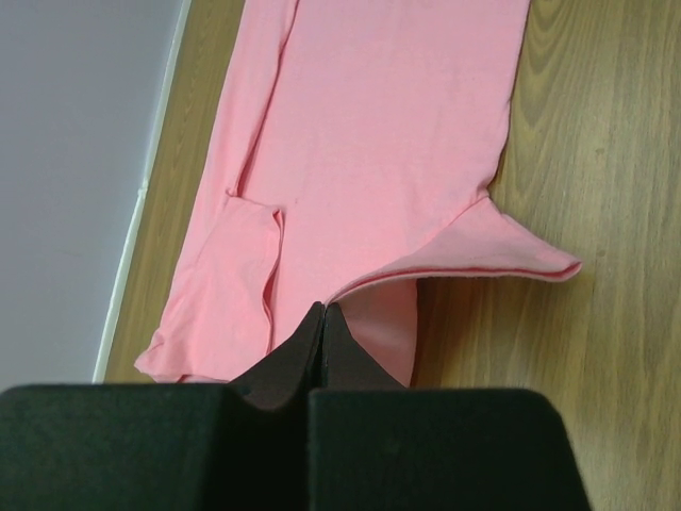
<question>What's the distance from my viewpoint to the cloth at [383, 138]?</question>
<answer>337mm</answer>
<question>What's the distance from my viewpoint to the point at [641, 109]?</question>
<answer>228mm</answer>
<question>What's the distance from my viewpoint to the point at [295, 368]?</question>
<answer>88mm</answer>
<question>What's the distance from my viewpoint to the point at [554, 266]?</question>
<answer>223mm</answer>
